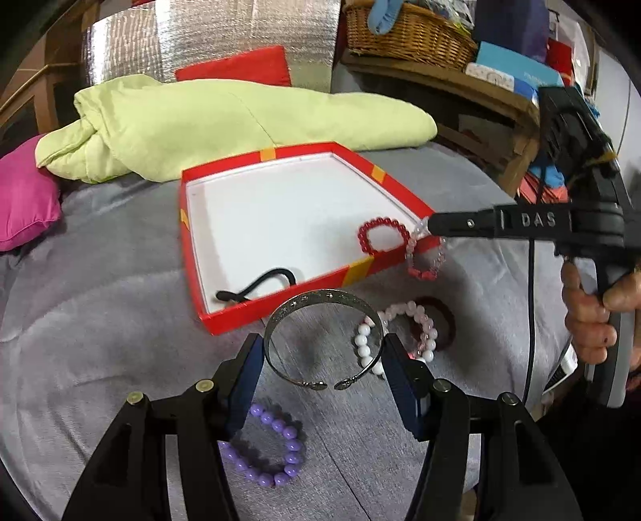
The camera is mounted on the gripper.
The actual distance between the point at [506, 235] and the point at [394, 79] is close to 116.5cm.
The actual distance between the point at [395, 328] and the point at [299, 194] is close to 21.0cm.
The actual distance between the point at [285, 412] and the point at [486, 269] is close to 27.0cm.
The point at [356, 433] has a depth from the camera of 14.4cm.
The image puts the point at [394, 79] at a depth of 83.2cm.
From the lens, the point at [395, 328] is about 19.9cm away.
